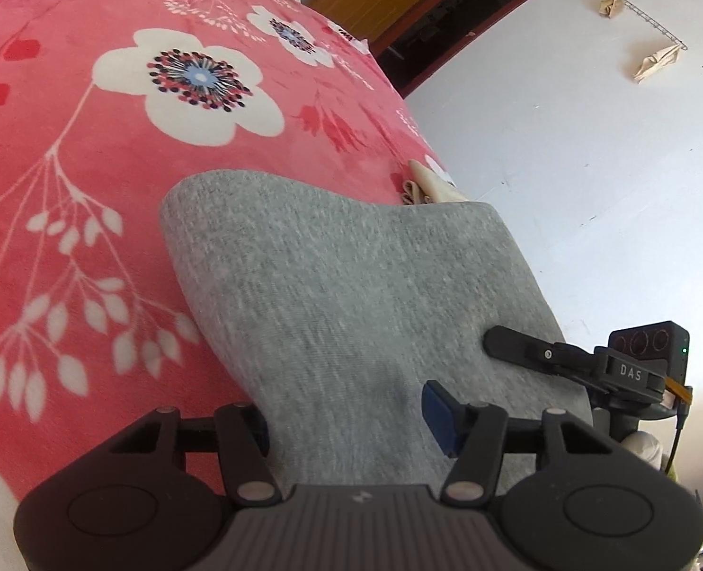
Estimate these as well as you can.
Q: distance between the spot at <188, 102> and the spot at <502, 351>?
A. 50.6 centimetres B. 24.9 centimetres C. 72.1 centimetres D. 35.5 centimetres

D

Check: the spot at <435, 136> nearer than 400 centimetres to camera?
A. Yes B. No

A

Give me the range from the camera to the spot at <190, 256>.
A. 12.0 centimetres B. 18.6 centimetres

A

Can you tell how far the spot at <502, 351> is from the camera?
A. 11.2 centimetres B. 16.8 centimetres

B

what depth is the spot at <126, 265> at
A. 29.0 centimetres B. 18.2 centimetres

B

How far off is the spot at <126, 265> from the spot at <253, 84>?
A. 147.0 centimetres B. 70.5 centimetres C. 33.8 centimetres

C

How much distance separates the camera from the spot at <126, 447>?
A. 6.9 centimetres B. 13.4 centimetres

A

